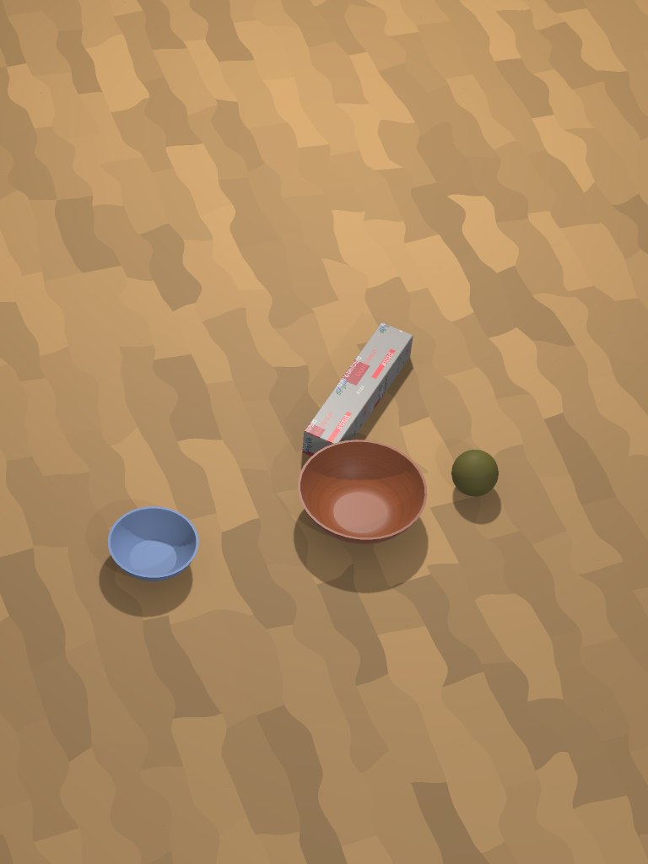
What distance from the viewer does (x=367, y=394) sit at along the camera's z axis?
8.590ft

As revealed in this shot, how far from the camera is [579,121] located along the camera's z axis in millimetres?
3052

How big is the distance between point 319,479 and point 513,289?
445 millimetres

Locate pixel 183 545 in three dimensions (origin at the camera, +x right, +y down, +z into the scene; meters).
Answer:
(-0.164, 0.132, 2.480)

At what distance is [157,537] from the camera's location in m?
2.493

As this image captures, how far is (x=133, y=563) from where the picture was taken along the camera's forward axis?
2.468 m

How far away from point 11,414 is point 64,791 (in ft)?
1.784

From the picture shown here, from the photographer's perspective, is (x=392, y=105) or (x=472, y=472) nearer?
(x=472, y=472)

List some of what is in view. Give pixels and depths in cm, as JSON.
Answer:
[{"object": "ball", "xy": [475, 472], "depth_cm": 253.3}, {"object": "box", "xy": [359, 389], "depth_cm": 262.3}]

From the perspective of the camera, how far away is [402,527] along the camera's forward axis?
2.506 metres

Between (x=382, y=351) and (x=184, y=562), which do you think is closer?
(x=184, y=562)

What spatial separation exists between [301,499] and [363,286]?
0.420 m

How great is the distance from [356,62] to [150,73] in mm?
302

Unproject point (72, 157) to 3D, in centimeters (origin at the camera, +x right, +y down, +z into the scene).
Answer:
(-34.6, -37.9, 293.0)

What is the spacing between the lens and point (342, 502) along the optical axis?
2.549 meters

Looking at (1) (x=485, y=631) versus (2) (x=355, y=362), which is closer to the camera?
(1) (x=485, y=631)

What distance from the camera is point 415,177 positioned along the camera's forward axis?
9.674ft

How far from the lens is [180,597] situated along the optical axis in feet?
8.020
